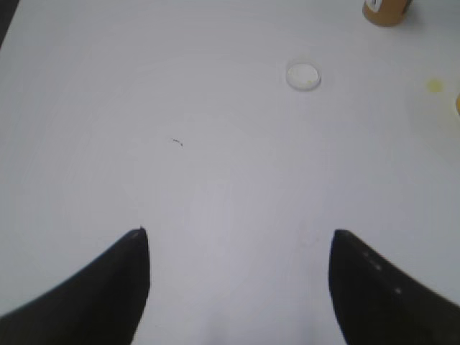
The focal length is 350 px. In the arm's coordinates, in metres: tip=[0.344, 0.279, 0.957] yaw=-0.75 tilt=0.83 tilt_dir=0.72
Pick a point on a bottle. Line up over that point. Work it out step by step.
Bottle: at (381, 12)
Spot straight below the gripper: (209, 305)
Error right in the picture ≈ 0.192 m
Error up in the picture ≈ 0.329 m
Picture right, in the arm's axes = (cos(yaw), sin(yaw)) = (cos(-0.75), sin(-0.75)) = (0.732, -0.682)
Picture up, in the arm's axes = (-sin(yaw), cos(yaw)) = (0.682, 0.732)
Move = error right × picture right + error up × picture up = 0.192 × (0.732, -0.682) + 0.329 × (0.682, 0.732) = (0.365, 0.110) m
Goal = tip + move = (0.344, 0.279) + (0.365, 0.110) = (0.709, 0.389) m
Distance to move = √(0.365² + 0.110²) = 0.381 m
Lined up before the move (within 0.02 m)? 0.381 ≥ 0.02, so no
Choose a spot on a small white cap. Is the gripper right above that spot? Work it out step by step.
Small white cap: at (302, 73)
Spot straight below the gripper: (209, 305)
Error right in the picture ≈ 0.097 m
Error up in the picture ≈ 0.248 m
Picture right, in the arm's axes = (cos(yaw), sin(yaw)) = (cos(-0.75), sin(-0.75)) = (0.732, -0.682)
Picture up, in the arm's axes = (-sin(yaw), cos(yaw)) = (0.682, 0.732)
Move = error right × picture right + error up × picture up = 0.097 × (0.732, -0.682) + 0.248 × (0.682, 0.732) = (0.240, 0.115) m
Goal = tip + move = (0.344, 0.279) + (0.240, 0.115) = (0.584, 0.394) m
Distance to move = √(0.240² + 0.115²) = 0.266 m
Lined up (within 0.02 m)? 0.266 ≥ 0.02, so no
